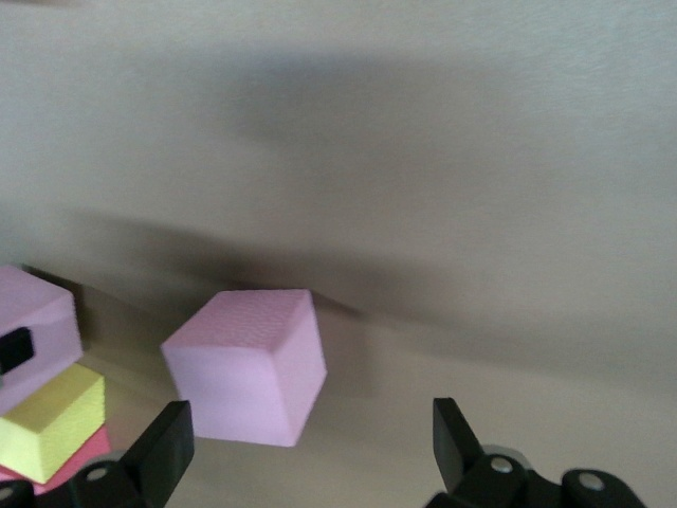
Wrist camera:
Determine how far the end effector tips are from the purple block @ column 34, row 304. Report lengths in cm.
21.1 cm.
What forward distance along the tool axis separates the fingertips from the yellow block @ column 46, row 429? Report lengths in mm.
108 mm.
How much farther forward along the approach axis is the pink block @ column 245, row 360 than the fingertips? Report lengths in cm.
3.0 cm.
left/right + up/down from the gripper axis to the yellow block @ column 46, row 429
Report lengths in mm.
Left: 190 mm and down: 72 mm.
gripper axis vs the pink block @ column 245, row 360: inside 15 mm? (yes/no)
No.
